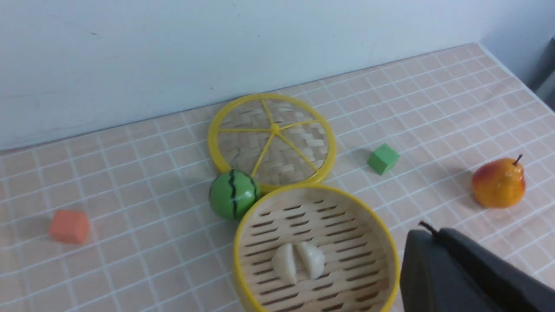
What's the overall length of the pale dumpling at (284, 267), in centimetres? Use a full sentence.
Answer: The maximum extent of the pale dumpling at (284, 267) is roughly 4.9 centimetres.
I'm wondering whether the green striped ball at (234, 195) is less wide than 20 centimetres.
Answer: yes
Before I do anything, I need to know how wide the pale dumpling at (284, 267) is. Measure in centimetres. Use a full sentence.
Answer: Width-wise, the pale dumpling at (284, 267) comes in at 3.1 centimetres.
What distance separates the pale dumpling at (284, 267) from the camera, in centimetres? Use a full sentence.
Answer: The image puts the pale dumpling at (284, 267) at a depth of 53.3 centimetres.
